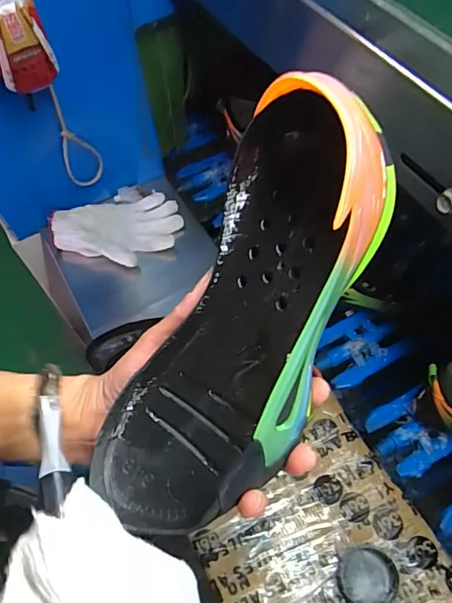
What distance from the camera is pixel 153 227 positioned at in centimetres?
75.3

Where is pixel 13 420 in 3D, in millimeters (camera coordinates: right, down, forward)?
(-134, 76, 284)

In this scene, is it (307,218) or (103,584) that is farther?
(307,218)

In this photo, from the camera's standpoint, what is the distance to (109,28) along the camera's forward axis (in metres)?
0.65

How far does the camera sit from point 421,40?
1.120 feet

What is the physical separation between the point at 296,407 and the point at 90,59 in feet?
2.15

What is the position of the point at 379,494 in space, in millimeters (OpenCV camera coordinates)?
(181, 227, 528)

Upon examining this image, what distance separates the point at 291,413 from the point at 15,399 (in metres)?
0.18

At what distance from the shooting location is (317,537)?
50.7 centimetres

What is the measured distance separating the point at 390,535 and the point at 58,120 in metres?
0.68

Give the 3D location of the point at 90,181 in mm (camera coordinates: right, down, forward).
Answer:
(-221, -193, 764)

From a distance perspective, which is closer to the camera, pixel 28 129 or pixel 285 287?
pixel 285 287

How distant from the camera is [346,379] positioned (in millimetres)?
646

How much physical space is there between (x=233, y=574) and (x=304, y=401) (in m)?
0.37

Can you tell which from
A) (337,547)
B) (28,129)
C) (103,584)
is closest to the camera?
(103,584)

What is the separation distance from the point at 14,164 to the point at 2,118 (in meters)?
0.07

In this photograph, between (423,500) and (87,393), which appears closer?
(87,393)

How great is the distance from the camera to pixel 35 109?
64.6cm

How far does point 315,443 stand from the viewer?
563 mm

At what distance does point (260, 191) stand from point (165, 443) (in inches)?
5.87

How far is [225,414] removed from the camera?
0.25m

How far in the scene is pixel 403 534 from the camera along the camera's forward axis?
19.85 inches

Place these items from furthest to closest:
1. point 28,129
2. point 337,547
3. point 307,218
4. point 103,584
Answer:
point 28,129 → point 337,547 → point 307,218 → point 103,584
